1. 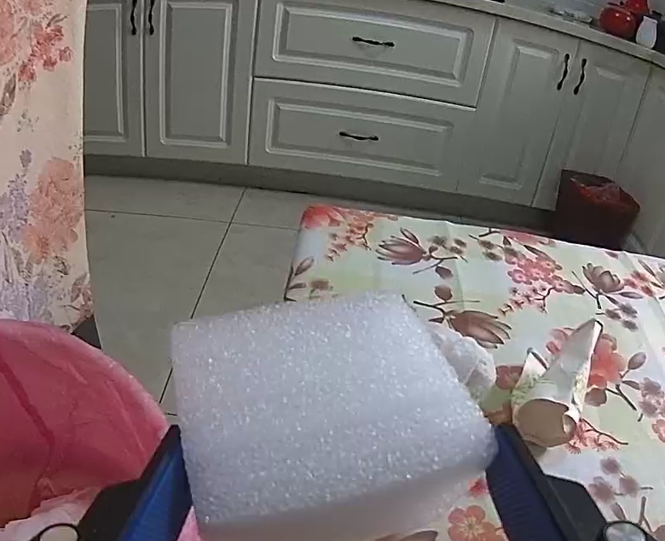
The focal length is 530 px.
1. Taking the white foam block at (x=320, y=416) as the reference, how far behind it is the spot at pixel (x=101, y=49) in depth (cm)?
144.2 centimeters
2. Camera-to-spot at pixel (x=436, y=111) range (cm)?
165.0 centimeters
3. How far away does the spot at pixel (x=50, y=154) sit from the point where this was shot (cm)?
51.6 centimeters
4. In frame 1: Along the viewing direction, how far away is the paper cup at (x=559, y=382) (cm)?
30.5 centimeters
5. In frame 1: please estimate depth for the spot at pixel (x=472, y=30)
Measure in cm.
149.2 centimeters
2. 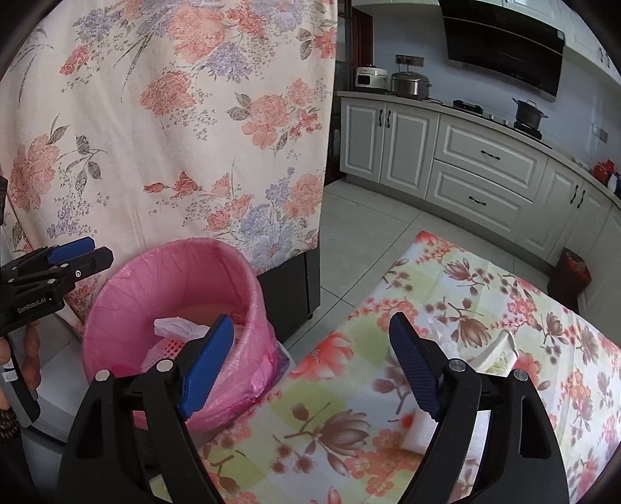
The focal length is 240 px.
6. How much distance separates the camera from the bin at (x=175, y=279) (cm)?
32.7 centimeters
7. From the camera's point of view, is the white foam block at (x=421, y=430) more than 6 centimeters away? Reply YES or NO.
YES
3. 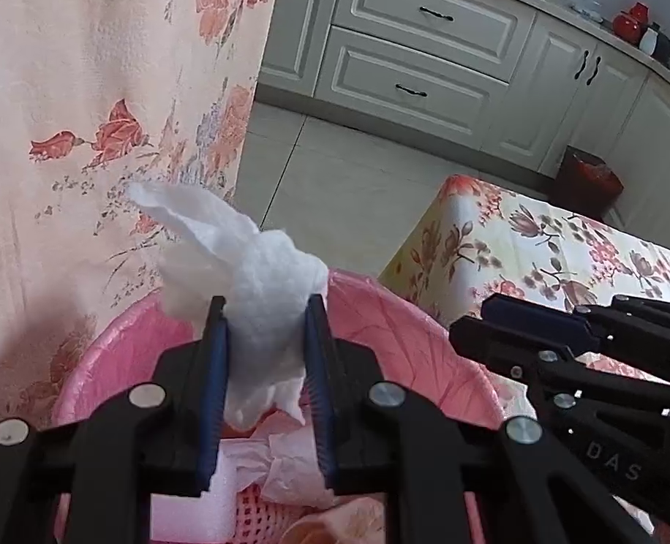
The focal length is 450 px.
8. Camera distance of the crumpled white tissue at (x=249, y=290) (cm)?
11.8 centimeters
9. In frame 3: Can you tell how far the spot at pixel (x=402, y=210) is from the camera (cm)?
153.2 centimeters
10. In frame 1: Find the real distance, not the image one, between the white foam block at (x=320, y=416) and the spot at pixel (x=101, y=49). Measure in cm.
182.1 centimeters
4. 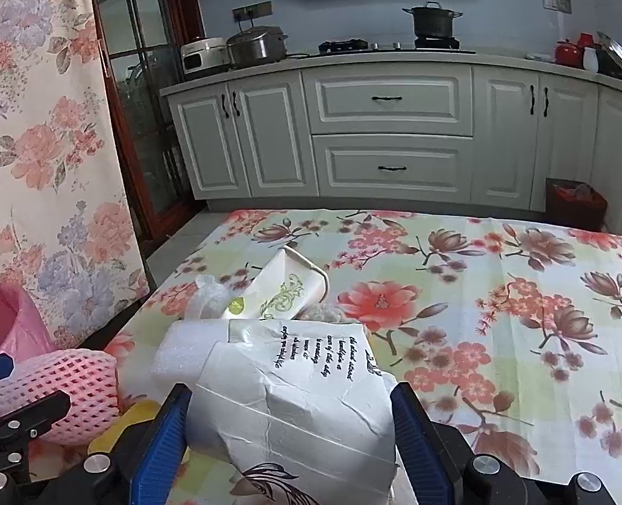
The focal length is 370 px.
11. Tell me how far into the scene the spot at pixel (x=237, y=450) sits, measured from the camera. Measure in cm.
9.0 centimeters
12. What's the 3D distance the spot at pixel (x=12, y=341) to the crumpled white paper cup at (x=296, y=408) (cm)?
30.6 centimeters
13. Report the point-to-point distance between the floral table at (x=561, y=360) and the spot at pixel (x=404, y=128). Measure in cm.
144.7 centimeters
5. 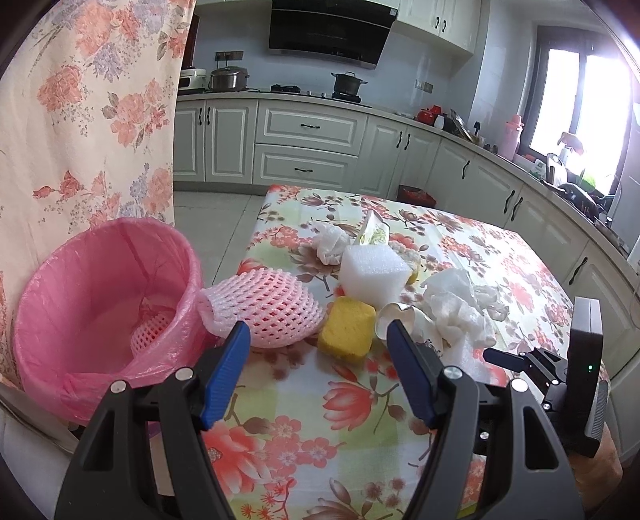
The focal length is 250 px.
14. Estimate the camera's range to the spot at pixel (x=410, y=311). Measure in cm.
22.9 centimeters
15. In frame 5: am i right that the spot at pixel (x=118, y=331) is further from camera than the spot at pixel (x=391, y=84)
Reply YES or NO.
NO
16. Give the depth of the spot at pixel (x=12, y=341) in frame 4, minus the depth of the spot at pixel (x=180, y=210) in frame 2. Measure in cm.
-11.1 centimeters
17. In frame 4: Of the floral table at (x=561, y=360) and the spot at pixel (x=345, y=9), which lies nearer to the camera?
the floral table at (x=561, y=360)
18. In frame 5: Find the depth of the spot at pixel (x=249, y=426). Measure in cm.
17.3 centimeters
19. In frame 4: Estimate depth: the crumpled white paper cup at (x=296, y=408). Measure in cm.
9.3 centimeters
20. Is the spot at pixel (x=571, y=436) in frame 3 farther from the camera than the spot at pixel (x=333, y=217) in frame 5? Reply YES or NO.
NO
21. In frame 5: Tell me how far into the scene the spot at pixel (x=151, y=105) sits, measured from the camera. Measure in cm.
36.3 centimeters
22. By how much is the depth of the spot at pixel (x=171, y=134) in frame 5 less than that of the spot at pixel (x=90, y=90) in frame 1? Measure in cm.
116.2 centimeters
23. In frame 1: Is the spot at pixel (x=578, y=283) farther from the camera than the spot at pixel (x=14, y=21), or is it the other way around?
the spot at pixel (x=578, y=283)
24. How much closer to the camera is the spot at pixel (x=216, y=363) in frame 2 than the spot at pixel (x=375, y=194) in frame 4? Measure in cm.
165.1 centimeters
